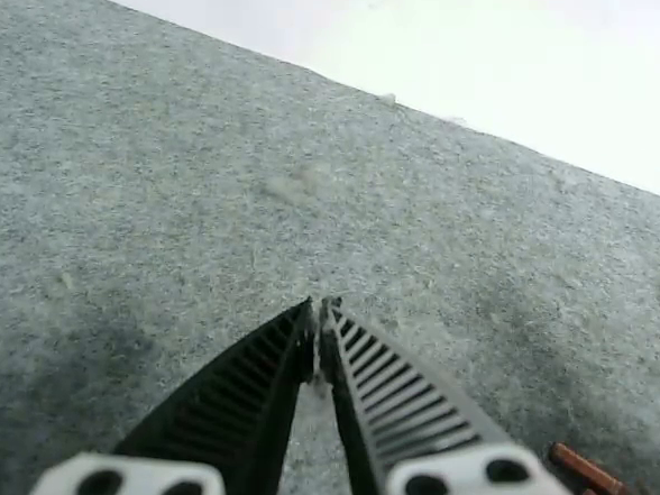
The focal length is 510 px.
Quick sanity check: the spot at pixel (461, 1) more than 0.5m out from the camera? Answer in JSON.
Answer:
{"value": false}
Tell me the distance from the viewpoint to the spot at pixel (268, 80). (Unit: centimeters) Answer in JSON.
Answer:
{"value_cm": 42.0}
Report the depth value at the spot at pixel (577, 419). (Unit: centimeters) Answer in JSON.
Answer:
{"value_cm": 24.9}
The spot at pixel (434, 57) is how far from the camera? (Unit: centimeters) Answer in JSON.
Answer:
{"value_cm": 41.8}
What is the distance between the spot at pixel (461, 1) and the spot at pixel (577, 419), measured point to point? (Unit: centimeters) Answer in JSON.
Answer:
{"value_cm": 30.5}
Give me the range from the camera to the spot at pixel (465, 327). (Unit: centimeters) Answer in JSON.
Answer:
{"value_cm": 27.4}
